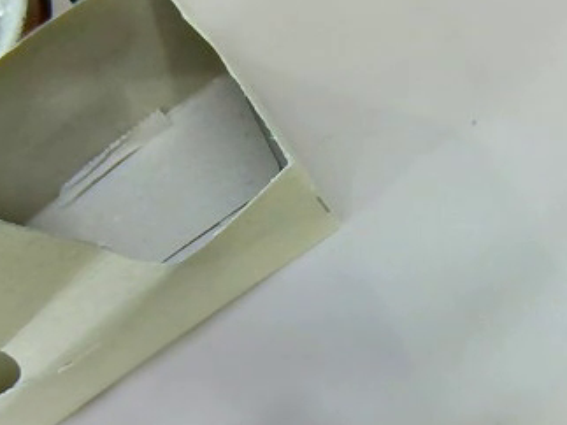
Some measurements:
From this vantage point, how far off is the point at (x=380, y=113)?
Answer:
Roughly 25.1 cm.
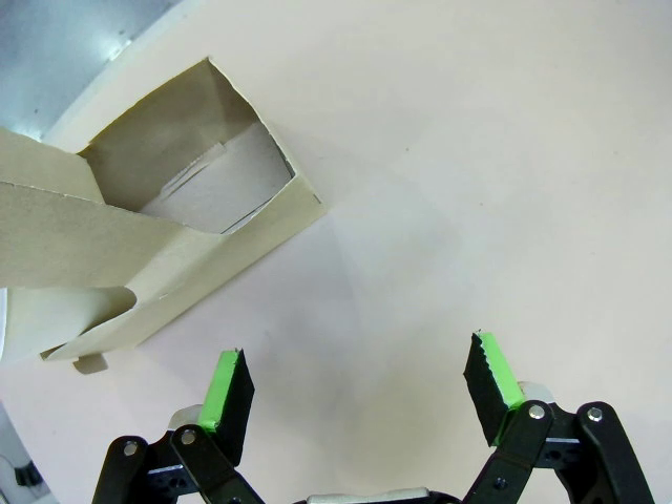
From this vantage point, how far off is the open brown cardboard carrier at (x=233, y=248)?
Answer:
Roughly 20.9 cm.
